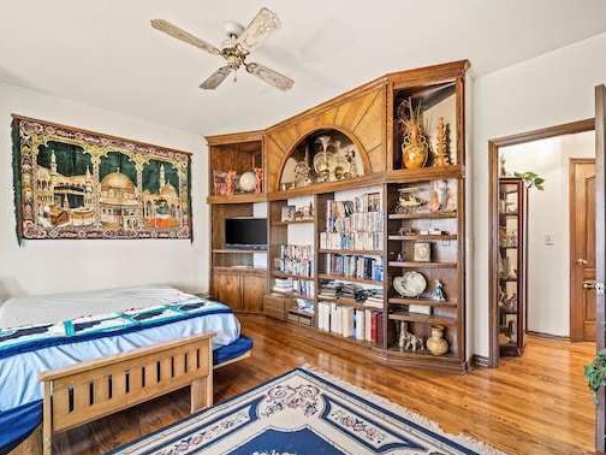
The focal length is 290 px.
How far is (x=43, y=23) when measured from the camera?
2196 mm

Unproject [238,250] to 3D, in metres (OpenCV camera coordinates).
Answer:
(-0.98, 0.37, 4.43)

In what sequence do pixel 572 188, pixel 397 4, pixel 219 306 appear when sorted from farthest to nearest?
pixel 572 188
pixel 219 306
pixel 397 4

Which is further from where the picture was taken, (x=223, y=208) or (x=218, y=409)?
(x=223, y=208)

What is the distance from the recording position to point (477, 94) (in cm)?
269

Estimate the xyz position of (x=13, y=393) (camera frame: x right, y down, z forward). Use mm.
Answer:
(-1528, 881, 1548)

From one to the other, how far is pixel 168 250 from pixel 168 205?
2.15ft

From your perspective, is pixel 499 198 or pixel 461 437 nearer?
pixel 461 437

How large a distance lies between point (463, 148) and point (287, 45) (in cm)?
172

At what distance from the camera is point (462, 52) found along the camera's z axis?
2.35m

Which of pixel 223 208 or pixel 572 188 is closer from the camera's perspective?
pixel 572 188

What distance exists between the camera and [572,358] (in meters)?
2.69

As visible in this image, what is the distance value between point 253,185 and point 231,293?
65.8 inches

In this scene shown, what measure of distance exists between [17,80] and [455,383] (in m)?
4.98

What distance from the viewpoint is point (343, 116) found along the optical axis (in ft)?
10.4

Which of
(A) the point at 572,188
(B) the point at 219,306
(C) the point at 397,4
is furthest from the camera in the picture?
(A) the point at 572,188

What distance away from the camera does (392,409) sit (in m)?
1.91

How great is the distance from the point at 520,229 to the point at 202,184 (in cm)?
421

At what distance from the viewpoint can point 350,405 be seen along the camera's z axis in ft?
6.48

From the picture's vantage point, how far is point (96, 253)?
3.60 meters

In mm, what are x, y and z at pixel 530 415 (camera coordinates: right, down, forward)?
(1532, 1267, 1818)

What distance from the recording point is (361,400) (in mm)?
2035

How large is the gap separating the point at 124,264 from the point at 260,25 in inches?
131
